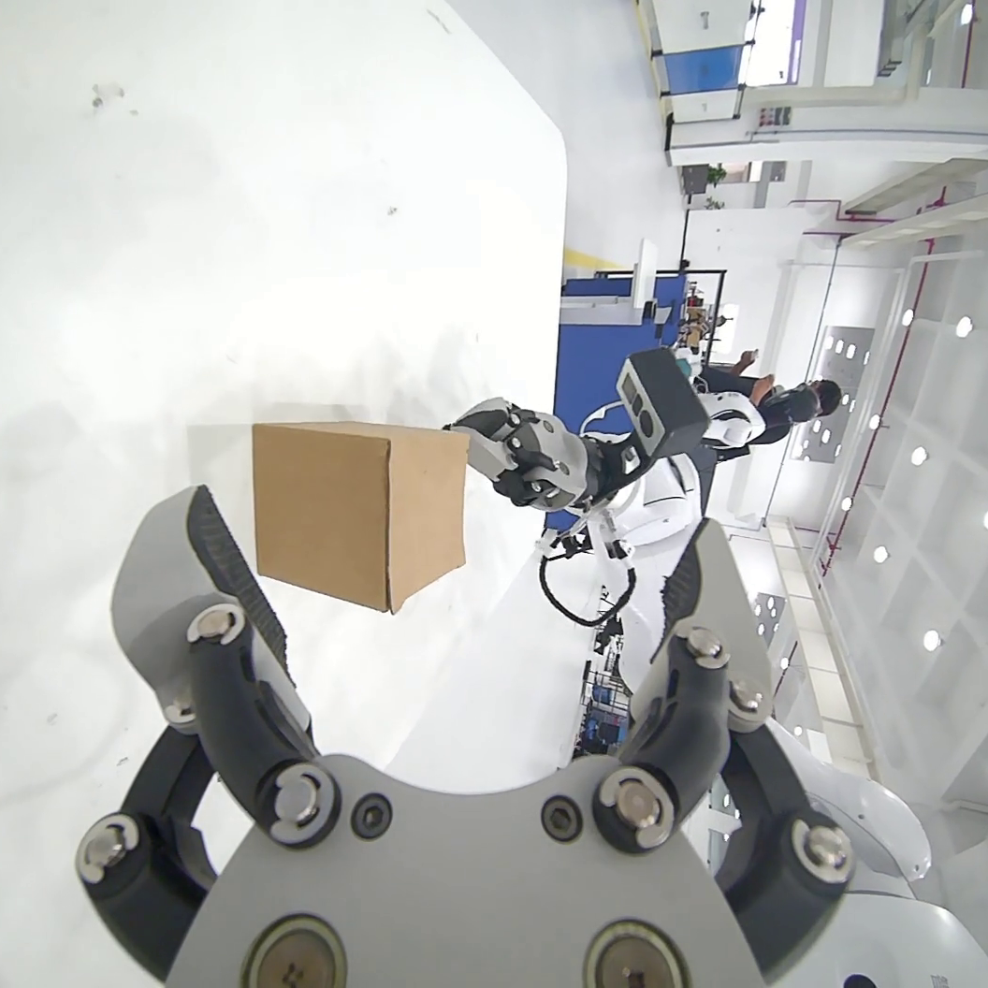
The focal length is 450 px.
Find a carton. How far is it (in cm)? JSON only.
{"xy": [349, 506], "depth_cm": 20.5}
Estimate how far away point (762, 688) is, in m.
0.079
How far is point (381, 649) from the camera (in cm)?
36.6
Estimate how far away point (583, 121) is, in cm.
284.5
